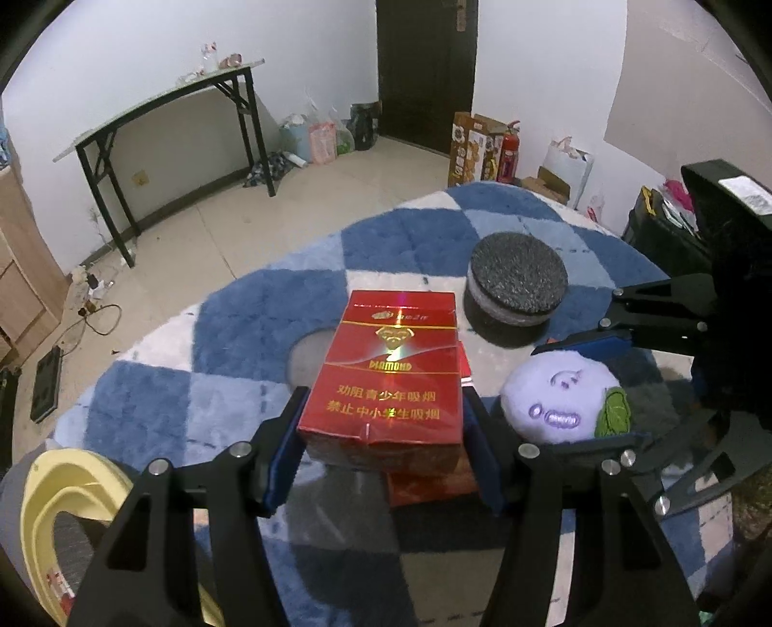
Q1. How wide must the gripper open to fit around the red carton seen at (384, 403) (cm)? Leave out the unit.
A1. 5.1

